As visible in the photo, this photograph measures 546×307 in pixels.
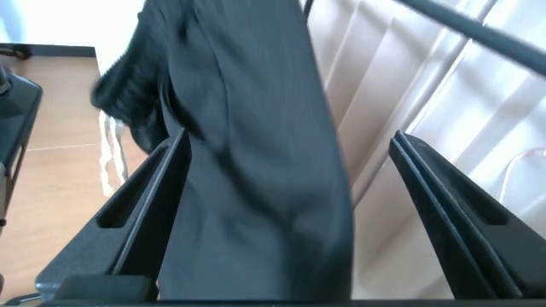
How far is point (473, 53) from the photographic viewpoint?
23.59 inches

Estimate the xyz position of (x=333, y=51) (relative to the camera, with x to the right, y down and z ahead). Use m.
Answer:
(0.231, -0.387, 1.031)

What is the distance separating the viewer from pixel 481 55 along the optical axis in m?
0.586

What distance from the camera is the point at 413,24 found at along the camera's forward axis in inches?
27.98

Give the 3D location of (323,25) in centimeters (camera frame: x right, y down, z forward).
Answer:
(20.0, -49.7, 105.1)

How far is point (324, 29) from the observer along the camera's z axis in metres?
1.050

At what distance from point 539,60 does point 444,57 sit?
34.8 centimetres

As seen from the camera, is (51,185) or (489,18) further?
(51,185)

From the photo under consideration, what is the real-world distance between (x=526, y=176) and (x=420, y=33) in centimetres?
40.9

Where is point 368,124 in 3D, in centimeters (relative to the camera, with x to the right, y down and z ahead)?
(33.0, -10.5, 94.2)

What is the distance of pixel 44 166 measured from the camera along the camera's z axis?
1233mm

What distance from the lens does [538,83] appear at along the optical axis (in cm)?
50.3

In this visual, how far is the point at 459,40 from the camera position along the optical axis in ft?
2.024

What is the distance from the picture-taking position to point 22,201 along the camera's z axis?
3.635 ft

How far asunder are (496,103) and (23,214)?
1.591 m

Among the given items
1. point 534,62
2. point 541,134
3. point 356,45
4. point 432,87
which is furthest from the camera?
point 356,45

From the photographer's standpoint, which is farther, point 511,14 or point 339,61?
point 339,61

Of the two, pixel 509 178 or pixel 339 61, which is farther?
pixel 339 61

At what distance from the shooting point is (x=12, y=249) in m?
1.005

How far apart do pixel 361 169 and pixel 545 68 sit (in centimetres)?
68.5

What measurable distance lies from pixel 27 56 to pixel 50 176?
35.45 inches

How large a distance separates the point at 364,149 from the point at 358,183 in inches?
4.96

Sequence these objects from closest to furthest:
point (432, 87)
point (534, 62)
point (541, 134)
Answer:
1. point (534, 62)
2. point (541, 134)
3. point (432, 87)
